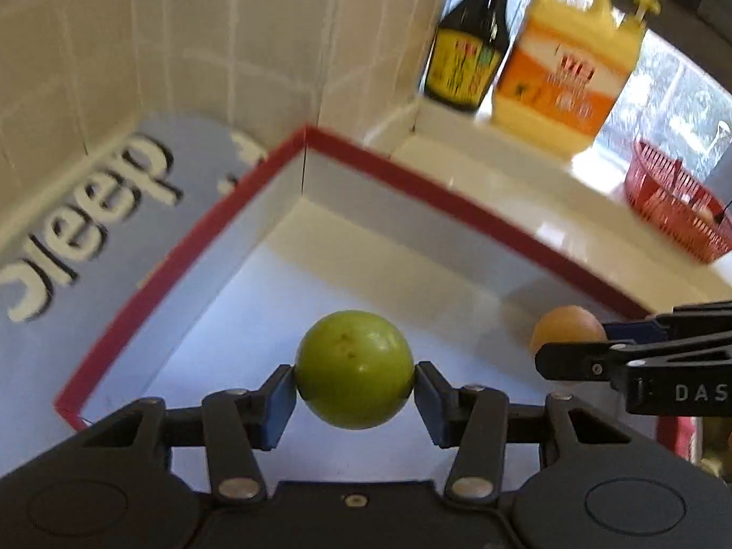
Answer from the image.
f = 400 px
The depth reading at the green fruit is 12.7 cm.
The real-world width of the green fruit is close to 4.1 cm.
